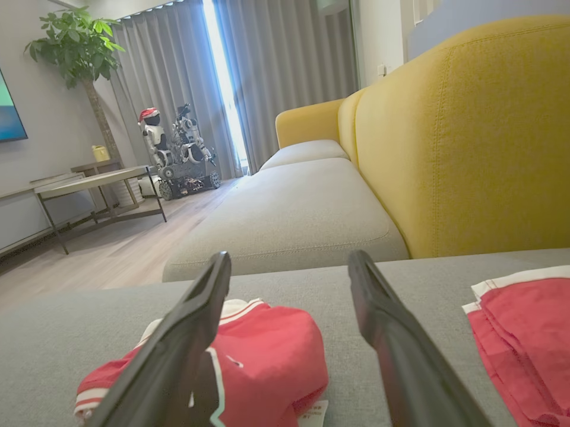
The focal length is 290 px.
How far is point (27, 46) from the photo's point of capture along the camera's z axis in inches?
105.02

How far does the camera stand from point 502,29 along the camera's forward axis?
1.457 feet

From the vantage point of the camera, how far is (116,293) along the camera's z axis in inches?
18.68

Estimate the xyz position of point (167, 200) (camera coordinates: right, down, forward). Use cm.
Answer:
(-133.5, -14.8, 333.1)

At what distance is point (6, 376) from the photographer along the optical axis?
30.4 cm

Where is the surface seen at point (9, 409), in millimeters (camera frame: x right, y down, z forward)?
(-268, 189, 254)

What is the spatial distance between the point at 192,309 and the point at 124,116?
444.3cm

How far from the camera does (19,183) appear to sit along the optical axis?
7.886ft

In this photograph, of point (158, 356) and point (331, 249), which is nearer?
point (158, 356)

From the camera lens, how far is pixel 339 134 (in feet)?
8.588

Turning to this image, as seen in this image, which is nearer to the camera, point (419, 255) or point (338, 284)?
point (338, 284)

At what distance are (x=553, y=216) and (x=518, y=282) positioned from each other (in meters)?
0.334

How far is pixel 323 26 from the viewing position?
11.049 feet

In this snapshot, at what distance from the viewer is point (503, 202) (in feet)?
1.560

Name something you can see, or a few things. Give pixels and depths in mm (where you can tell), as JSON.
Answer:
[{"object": "grey sofa seat", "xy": [296, 208], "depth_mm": 774}, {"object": "garment", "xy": [262, 350]}]

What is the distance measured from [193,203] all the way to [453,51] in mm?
2717

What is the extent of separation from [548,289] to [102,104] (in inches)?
162.16

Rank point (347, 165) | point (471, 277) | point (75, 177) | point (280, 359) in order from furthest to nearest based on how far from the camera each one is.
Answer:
1. point (75, 177)
2. point (347, 165)
3. point (471, 277)
4. point (280, 359)
